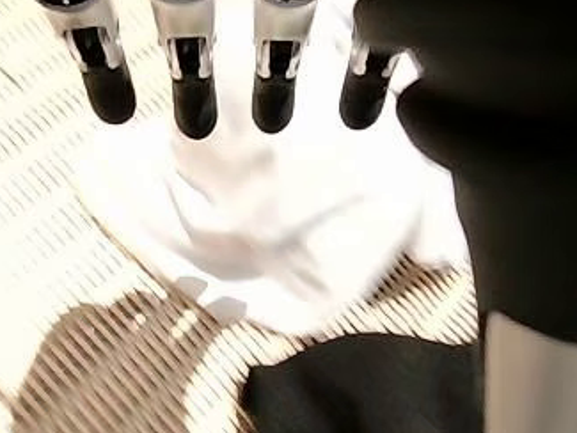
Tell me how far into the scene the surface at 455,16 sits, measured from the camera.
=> Approx. 5.9 centimetres.
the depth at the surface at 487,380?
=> Approx. 8.2 centimetres.
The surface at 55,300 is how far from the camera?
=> Approx. 22.9 centimetres.
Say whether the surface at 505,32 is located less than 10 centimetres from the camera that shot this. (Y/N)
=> Y.
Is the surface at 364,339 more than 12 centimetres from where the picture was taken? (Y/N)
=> Y.
